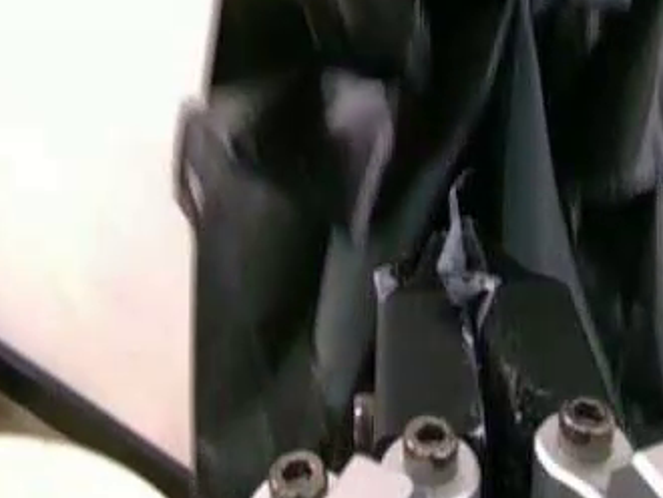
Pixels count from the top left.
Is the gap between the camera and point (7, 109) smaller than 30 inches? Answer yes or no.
yes

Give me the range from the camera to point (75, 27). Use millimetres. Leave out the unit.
498

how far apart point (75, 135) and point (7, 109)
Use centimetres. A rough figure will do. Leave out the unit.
9

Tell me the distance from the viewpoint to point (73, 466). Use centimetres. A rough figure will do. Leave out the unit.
30

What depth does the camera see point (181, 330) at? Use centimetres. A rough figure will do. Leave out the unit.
54

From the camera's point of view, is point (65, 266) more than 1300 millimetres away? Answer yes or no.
no

